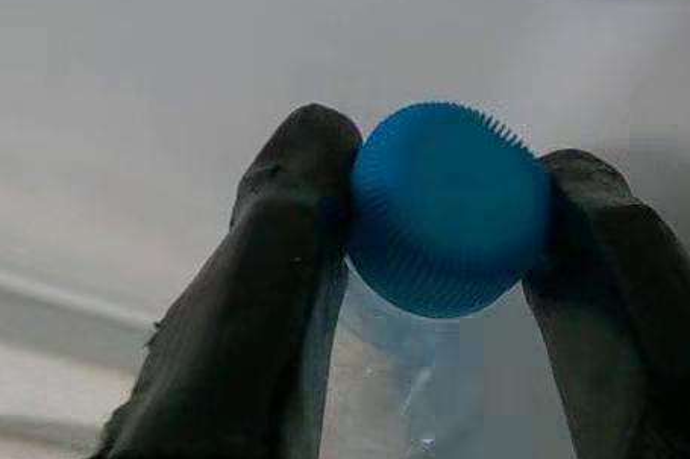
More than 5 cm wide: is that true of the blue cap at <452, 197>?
No
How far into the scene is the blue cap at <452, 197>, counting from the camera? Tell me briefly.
In this image, the depth of the blue cap at <452, 197> is roughly 8.2 cm.
